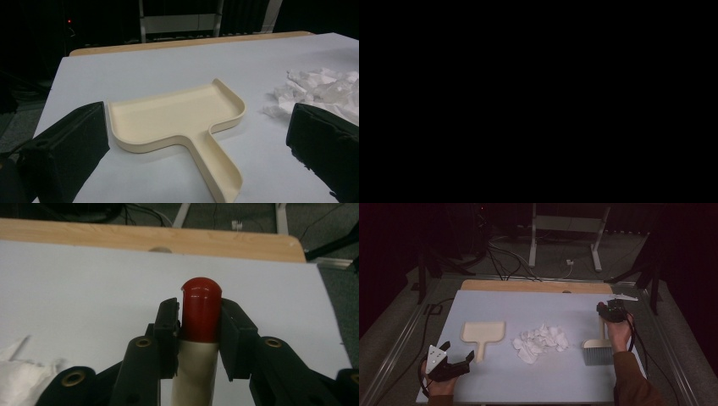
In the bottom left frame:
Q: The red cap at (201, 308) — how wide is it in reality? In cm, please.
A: 1.8 cm
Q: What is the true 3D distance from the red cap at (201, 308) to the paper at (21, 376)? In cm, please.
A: 23.2 cm
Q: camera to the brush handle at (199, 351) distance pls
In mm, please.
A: 85 mm
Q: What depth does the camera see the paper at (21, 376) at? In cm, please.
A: 20.1 cm
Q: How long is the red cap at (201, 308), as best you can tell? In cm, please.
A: 3.0 cm
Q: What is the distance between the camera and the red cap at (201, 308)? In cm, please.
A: 8.3 cm
